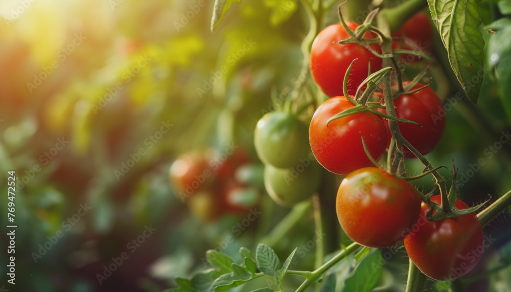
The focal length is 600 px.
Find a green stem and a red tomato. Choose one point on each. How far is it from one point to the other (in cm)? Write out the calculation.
Green stem: at (392, 112), depth ≈ 43.3 cm
Red tomato: at (445, 244), depth ≈ 42.7 cm
Gap in the image plane ≈ 10.1 cm
Depth gap = 43.3 − 42.7 = 0.6 cm
Straight-line distance = √(gap in the image plane² + depth gap²) = √(10.1² + 0.6²) = 10.1 cm
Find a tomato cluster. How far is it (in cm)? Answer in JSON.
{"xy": [377, 188], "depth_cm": 42.2}
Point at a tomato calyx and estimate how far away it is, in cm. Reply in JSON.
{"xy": [448, 204], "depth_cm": 42.2}
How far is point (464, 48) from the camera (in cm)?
43.3
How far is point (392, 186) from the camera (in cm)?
42.0
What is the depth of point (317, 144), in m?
0.462
